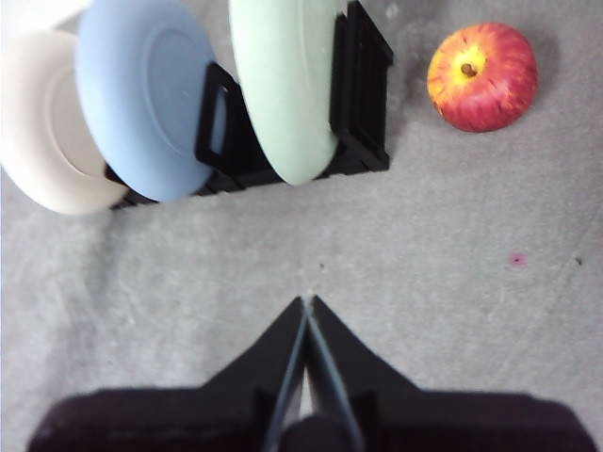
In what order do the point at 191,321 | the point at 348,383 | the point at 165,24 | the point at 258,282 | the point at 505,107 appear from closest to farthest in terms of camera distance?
1. the point at 348,383
2. the point at 505,107
3. the point at 165,24
4. the point at 258,282
5. the point at 191,321

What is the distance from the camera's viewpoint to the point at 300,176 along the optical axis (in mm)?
312

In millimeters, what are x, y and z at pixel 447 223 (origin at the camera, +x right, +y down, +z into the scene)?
(108, -1, 334)

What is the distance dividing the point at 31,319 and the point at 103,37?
484 millimetres

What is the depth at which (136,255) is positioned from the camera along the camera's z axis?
1.738 feet

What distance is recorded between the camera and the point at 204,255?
467 mm

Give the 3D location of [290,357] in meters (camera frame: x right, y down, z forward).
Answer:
(-0.004, 0.029, 0.091)

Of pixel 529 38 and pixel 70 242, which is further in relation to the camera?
pixel 70 242

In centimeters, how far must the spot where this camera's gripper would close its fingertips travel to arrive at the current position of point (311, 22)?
21.7

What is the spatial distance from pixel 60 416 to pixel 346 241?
1.089 feet

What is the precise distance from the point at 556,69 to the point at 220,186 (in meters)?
0.325

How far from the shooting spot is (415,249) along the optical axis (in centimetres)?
34.3

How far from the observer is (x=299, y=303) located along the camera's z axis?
0.402 feet

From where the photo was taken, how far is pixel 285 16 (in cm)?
24.4

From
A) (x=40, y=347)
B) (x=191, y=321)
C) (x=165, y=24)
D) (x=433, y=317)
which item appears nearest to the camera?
(x=433, y=317)

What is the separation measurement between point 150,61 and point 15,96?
14.2 centimetres

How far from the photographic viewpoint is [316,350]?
10.4 cm

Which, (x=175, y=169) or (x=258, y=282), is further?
(x=258, y=282)

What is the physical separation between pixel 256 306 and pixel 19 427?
424mm

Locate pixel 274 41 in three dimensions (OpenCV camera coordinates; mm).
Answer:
(-19, -103, 239)

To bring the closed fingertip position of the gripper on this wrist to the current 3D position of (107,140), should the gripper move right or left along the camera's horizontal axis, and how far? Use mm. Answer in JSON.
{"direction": "left", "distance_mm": 154}

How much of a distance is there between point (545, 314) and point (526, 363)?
0.113ft

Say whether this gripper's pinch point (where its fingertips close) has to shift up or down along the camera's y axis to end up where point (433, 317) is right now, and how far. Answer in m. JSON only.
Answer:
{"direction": "down", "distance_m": 0.045}

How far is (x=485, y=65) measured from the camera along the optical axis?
11.19 inches

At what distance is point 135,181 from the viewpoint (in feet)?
1.179

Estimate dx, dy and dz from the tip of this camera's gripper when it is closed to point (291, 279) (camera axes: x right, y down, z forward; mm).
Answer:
(-16, 26, 266)
